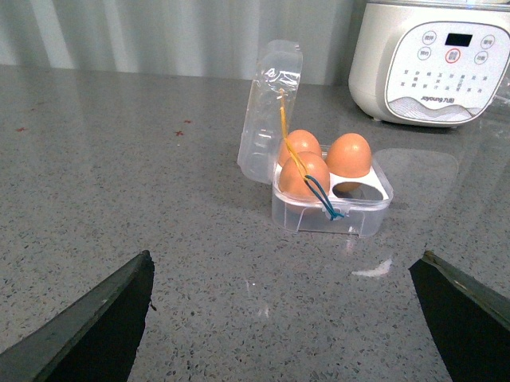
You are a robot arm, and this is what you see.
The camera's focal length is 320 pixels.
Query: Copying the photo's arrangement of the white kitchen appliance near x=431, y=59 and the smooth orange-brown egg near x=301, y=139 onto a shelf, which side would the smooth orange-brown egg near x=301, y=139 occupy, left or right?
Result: left
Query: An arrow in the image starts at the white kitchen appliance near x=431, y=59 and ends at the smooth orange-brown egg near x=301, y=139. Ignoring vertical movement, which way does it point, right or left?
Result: left
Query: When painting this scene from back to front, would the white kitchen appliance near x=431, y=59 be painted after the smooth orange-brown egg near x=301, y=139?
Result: no
